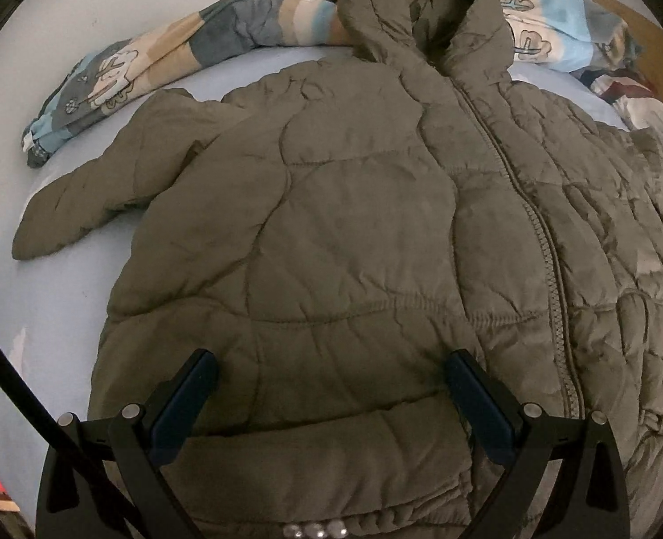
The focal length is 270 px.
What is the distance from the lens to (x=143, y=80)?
345mm

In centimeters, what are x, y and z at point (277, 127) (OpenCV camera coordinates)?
(-3.9, -10.4, 18.0)

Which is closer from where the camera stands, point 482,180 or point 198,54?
point 482,180

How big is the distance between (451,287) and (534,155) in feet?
0.481

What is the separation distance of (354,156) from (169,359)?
152 mm

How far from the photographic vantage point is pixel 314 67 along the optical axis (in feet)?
0.810

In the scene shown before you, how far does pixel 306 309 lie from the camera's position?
0.117 meters

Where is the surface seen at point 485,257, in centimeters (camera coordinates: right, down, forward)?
(7.5, -0.6, 11.9)

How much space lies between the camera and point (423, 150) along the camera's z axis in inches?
6.30

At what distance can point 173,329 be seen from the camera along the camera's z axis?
114 mm

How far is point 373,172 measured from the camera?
151 mm

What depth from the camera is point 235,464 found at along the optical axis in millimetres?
83

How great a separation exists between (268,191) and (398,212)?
7.2 centimetres

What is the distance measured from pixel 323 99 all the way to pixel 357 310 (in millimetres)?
184

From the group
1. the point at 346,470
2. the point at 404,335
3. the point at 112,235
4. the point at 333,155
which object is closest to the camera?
the point at 346,470

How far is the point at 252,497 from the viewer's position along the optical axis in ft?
0.247

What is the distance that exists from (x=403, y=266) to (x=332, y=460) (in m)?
0.088

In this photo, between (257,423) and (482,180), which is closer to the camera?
(257,423)

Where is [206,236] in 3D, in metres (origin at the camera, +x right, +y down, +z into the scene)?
(-0.066, -0.018, 0.135)

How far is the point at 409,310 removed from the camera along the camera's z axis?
0.113m

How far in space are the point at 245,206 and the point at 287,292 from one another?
0.187 feet

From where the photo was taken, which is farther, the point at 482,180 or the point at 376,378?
the point at 482,180

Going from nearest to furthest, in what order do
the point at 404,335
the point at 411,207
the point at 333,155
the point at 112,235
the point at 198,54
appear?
the point at 404,335, the point at 411,207, the point at 333,155, the point at 112,235, the point at 198,54
